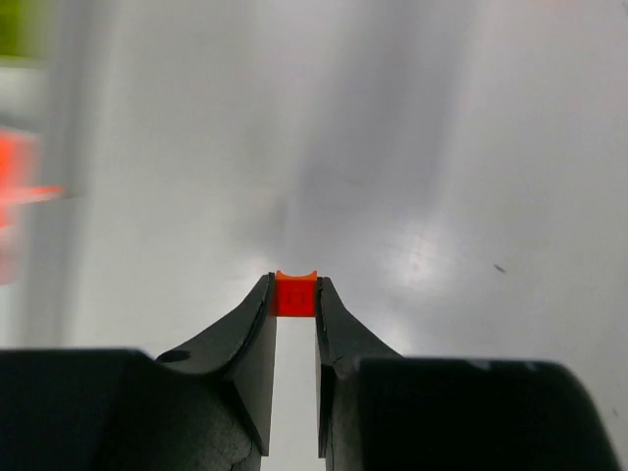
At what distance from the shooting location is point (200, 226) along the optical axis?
0.224 metres

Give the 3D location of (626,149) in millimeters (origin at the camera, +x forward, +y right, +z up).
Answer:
(214, 176, 50)

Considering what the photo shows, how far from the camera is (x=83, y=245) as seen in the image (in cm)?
22.7

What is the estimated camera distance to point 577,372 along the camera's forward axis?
239mm

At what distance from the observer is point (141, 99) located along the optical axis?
0.694 feet

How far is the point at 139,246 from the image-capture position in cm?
22.7

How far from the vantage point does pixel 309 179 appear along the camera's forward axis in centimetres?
21.8

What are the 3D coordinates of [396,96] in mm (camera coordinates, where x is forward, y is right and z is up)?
(210, 46, 77)

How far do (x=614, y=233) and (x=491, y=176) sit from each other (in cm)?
8.2

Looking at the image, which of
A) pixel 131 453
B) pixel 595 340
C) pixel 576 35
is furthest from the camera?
pixel 595 340

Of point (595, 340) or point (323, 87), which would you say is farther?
point (595, 340)

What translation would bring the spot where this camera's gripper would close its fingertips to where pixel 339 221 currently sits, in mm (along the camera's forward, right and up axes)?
(73, 21, 27)

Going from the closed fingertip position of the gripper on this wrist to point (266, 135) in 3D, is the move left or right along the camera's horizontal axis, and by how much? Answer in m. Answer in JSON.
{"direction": "left", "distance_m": 0.020}

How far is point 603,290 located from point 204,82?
263 millimetres

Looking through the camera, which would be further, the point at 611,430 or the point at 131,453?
the point at 611,430

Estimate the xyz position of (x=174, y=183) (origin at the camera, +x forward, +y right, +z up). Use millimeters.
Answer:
(220, -79, 31)

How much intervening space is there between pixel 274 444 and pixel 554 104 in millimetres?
266

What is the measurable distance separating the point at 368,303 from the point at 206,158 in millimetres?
127

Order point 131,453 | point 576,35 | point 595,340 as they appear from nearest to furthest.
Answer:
1. point 131,453
2. point 576,35
3. point 595,340

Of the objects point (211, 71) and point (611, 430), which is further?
point (611, 430)

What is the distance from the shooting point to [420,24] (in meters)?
0.203

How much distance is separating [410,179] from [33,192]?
0.703 ft

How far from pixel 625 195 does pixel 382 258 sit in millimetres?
144

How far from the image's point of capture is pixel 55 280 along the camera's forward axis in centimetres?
22.0

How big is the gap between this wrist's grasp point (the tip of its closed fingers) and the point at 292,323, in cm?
9.2

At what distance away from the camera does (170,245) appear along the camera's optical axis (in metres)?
0.226

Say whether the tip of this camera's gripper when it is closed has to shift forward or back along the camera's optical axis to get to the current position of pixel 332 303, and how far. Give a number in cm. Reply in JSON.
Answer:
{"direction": "back", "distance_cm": 3.8}
